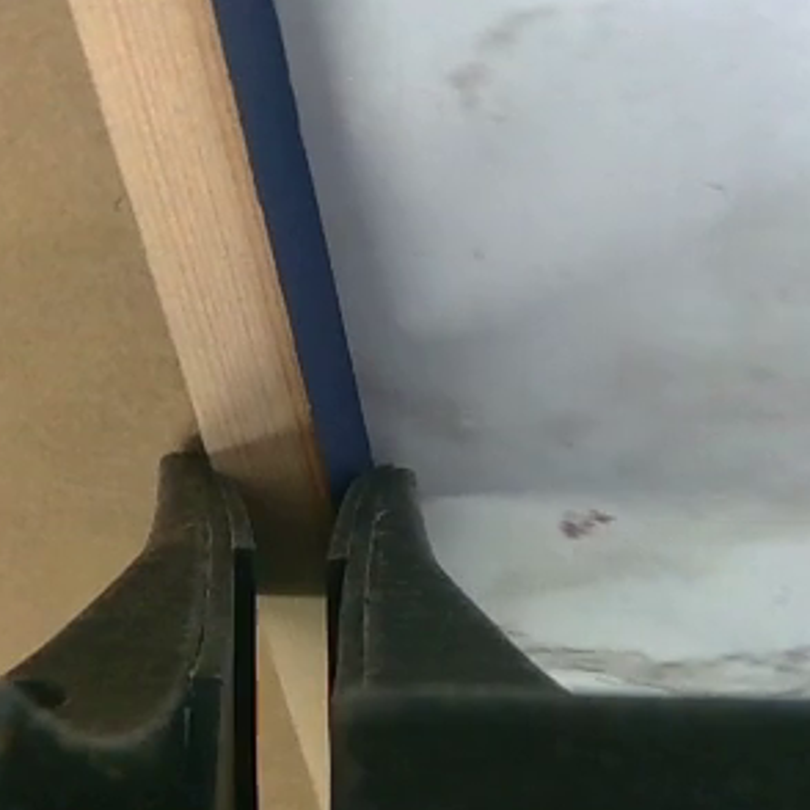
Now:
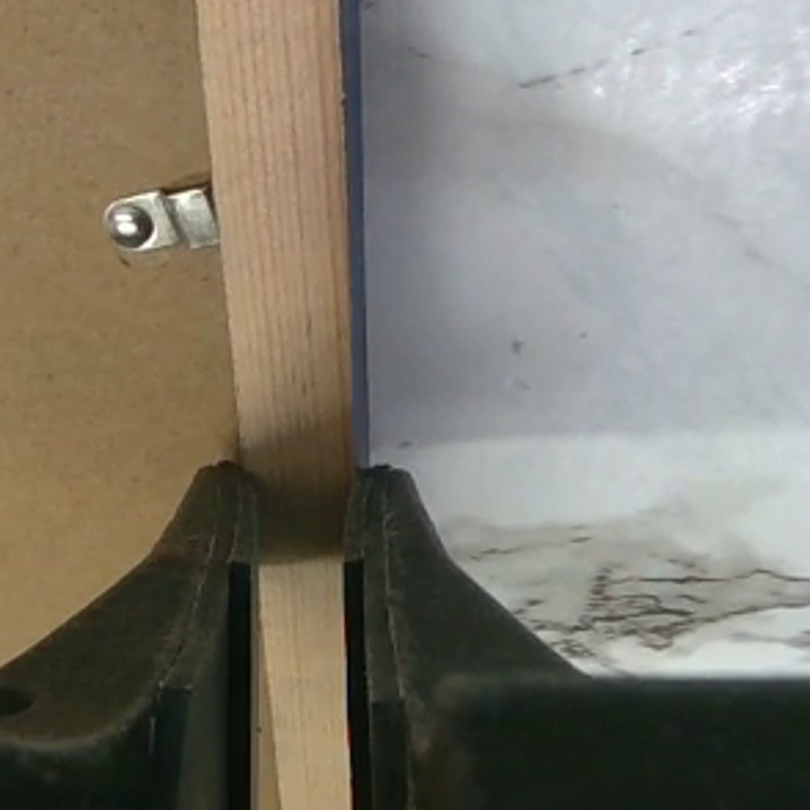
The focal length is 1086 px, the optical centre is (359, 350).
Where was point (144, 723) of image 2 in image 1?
on the gripper
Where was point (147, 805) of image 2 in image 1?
on the gripper
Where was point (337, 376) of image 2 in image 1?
moved
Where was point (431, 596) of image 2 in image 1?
on the gripper
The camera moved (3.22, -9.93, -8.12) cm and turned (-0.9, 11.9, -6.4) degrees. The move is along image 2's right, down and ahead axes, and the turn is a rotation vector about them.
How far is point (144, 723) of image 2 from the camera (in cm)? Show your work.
In image 1: it moves with the camera, so can't triangulate
Depth ≈ 6.5 cm
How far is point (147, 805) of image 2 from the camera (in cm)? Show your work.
In image 1: it moves with the camera, so can't triangulate
Depth ≈ 6.0 cm
